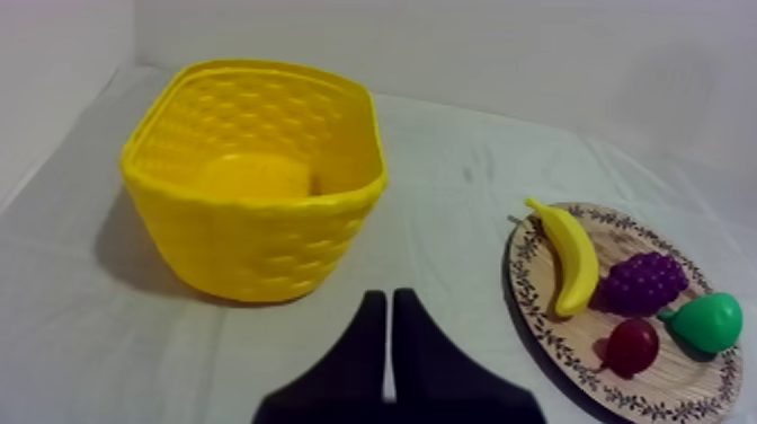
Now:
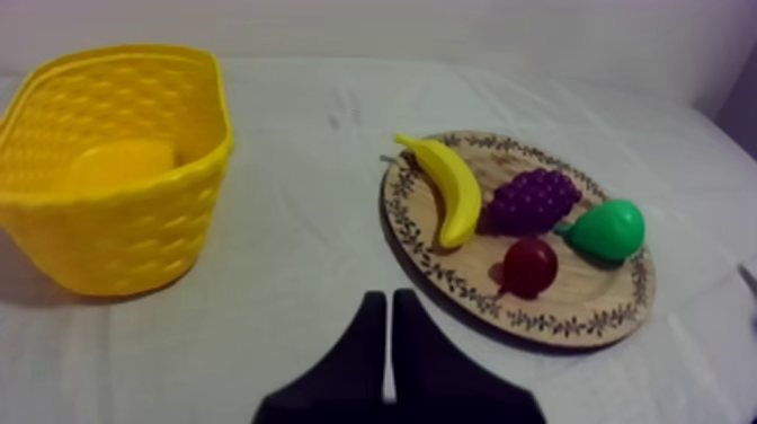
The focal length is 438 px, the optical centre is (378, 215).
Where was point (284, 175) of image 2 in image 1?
[416, 218]
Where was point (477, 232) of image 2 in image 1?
[589, 306]
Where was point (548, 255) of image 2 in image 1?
[652, 338]
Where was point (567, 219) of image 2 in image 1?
[671, 305]
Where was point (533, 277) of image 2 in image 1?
[634, 357]
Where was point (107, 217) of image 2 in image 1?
[254, 225]
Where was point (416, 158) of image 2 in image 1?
[542, 223]
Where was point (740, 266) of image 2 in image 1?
out of view
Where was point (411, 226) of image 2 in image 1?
[530, 289]
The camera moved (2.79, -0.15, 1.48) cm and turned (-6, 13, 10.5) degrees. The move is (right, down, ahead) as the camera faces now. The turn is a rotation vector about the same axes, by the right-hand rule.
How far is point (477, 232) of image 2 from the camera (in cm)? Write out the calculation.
Same point in image 1: (589, 306)
Lens distortion: too large to triangulate
Depth ≈ 42.9 cm
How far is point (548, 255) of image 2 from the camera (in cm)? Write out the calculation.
Same point in image 1: (652, 338)
Lens distortion: too large to triangulate
Depth ≈ 35.9 cm
